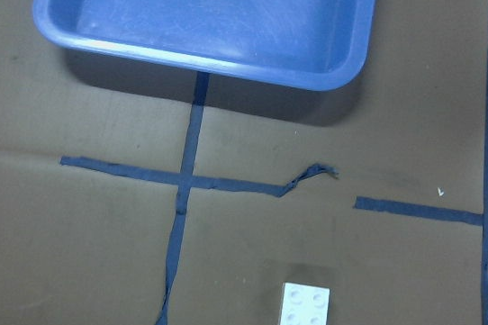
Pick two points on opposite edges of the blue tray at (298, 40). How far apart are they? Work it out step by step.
Actual size ≈ 24.1 cm
Opposite edges: (53, 41), (367, 41)
Apparent size = 367 - 53 = 314 px
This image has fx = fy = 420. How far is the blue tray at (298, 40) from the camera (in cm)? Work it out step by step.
Distance from the camera = focal length · actual size / apparent size = 420 · 24.1 / 314 = 32.2 cm
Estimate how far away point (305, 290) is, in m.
0.297
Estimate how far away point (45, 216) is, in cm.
33.0
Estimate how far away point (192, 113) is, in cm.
34.3
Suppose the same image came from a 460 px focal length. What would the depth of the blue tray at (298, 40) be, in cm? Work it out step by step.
Distance from the camera = focal length · actual size / apparent size = 460 · 24.1 / 314 = 35.3 cm
